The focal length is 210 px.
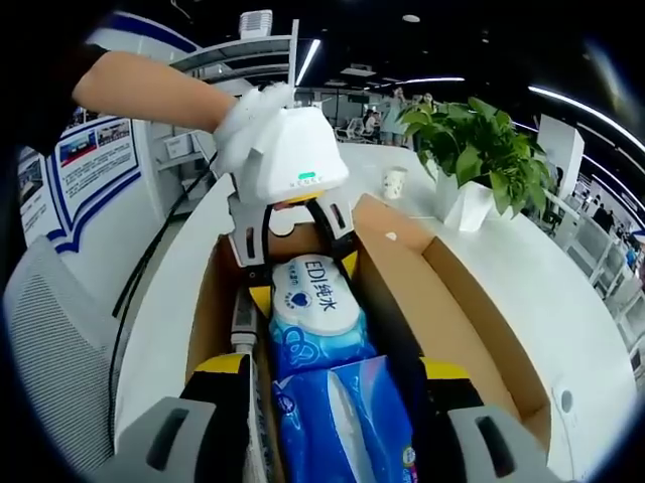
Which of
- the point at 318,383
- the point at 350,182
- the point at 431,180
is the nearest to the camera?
the point at 318,383

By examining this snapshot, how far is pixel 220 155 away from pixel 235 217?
0.232ft

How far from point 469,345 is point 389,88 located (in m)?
6.743

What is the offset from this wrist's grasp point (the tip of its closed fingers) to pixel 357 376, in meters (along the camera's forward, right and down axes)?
(0.012, 0.007, 0.030)

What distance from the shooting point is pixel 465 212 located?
40.1 cm

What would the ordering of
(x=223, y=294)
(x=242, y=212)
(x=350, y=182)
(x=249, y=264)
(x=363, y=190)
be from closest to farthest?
(x=242, y=212)
(x=249, y=264)
(x=223, y=294)
(x=363, y=190)
(x=350, y=182)

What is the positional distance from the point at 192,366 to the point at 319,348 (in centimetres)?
9.8

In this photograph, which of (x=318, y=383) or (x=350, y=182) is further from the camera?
(x=350, y=182)

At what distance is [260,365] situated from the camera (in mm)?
184

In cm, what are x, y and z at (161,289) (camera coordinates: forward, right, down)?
(25.8, -27.1, 4.6)

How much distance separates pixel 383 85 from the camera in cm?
437.0

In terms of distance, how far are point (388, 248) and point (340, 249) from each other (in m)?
0.070

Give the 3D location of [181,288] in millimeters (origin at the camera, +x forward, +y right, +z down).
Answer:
(265, -229, 42)

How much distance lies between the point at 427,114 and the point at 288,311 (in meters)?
0.472

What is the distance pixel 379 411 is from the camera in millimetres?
116

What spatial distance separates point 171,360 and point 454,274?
38.1cm

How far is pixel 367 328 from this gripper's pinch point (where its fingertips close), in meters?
0.056

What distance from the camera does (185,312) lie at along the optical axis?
0.232 m

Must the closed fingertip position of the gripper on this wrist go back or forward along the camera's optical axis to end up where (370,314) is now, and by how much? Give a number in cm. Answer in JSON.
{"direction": "forward", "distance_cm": 6.3}

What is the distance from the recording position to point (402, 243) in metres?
0.296

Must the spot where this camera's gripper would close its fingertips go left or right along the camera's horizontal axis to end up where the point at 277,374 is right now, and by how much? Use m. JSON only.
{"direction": "left", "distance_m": 0.055}

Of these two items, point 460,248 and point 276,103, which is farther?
point 460,248

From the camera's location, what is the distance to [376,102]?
177.87 inches

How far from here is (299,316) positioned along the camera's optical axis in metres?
0.170

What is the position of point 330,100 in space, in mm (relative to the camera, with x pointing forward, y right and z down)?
(4431, -46, -4227)

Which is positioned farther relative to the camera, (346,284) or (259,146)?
(346,284)

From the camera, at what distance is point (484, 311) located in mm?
209
